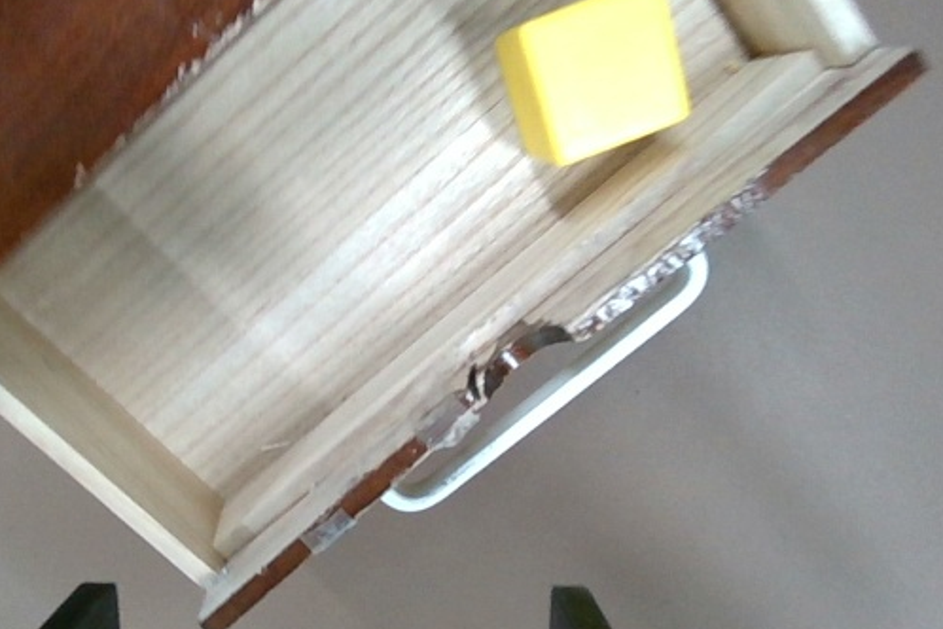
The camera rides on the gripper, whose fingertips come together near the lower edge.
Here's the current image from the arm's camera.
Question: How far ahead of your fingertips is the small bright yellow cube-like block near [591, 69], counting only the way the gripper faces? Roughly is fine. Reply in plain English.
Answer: 10 centimeters along the approach axis.

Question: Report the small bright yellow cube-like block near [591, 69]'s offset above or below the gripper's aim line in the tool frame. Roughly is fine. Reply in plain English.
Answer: Move 15 centimeters up.

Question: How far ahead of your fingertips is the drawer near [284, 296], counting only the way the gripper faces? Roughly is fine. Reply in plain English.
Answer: 16 centimeters along the approach axis.

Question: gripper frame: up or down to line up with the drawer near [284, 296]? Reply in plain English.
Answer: You'd move up.

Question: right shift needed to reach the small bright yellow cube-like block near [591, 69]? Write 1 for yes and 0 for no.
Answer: 1

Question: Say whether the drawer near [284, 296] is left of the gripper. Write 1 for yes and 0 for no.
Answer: 1

